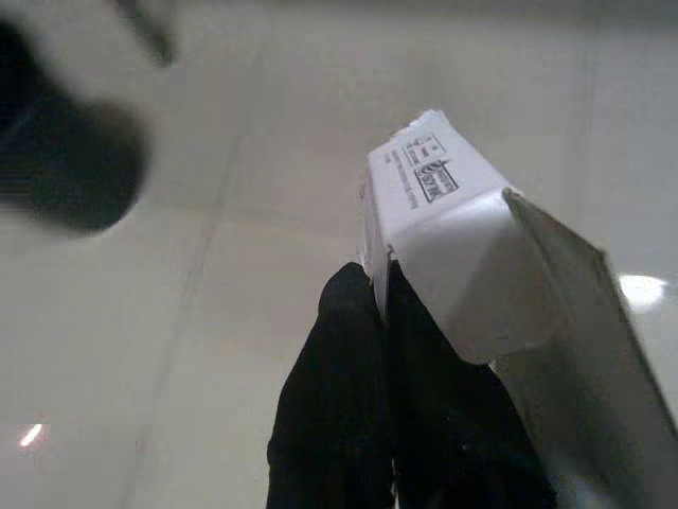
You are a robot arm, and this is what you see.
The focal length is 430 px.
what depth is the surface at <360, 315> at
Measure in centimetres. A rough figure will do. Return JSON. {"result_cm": 7}
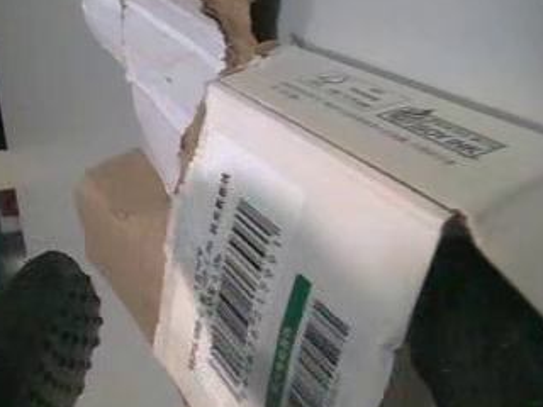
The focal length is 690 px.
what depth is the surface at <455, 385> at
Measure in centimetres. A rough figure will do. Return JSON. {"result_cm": 8}
